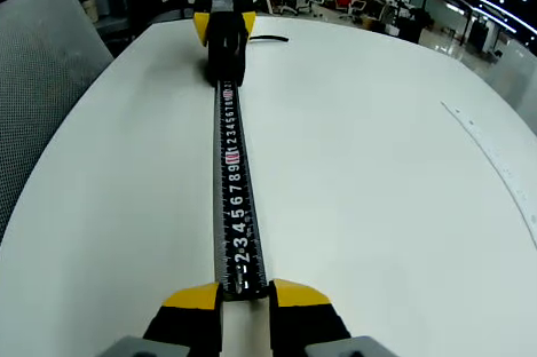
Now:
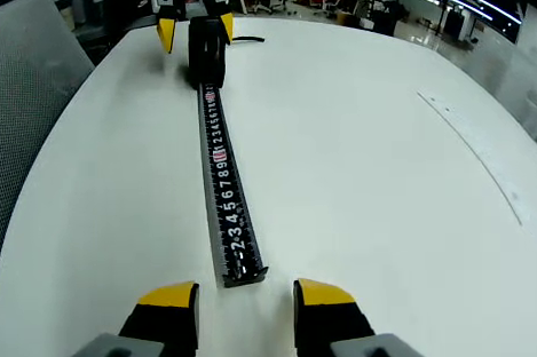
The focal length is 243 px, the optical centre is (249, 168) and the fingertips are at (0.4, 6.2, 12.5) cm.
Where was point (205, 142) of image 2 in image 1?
[218, 142]
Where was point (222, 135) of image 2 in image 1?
[237, 136]
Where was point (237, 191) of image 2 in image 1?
[247, 198]
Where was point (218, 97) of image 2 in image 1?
[236, 96]
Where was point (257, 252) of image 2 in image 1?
[262, 267]
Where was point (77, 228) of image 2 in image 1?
[83, 225]
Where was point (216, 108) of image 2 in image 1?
[233, 106]
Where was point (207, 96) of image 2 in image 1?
[225, 94]
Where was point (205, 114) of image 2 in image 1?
[221, 113]
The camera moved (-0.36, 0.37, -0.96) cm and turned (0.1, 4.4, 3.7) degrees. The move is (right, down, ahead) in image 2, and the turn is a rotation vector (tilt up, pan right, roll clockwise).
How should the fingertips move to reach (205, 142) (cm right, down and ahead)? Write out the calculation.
Same point in image 1: (218, 142)
Lens distortion: small
Corrected for the turn = (218, 142) rotated by (-0.1, -4.4, -3.7) degrees = (197, 145)
Shift in x = 197 - 205 = -8 px, too small to triangulate
Depth by eye ≈ 20.8 cm
Right of the camera = (x - centre x) · depth / focal length = (205 - 249) · 20.8 / 243 = -3.8 cm
Down from the camera = (y - centre y) · depth / focal length = (142 - 168) · 20.8 / 243 = -2.2 cm
Offset = (right, down, depth) - fingertips = (-3.8, -2.2, 20.8) - (0.4, 6.2, 12.5) = (-4.2, -8.4, 8.3) cm
Between the fingers? no
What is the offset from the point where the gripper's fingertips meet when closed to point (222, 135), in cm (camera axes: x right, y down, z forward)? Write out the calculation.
Same point in image 1: (237, 136)
Lens distortion: small
Corrected for the turn = (237, 136) rotated by (-0.1, -4.4, -3.7) degrees = (216, 138)
Shift in x = 216 - 222 = -6 px, too small to triangulate
Depth by eye ≈ 20.8 cm
Right of the camera = (x - centre x) · depth / focal length = (222 - 249) · 20.8 / 243 = -2.3 cm
Down from the camera = (y - centre y) · depth / focal length = (135 - 168) · 20.8 / 243 = -2.8 cm
Offset = (right, down, depth) - fingertips = (-2.3, -2.8, 20.8) - (0.4, 6.2, 12.5) = (-2.7, -9.0, 8.3) cm
Between the fingers? no
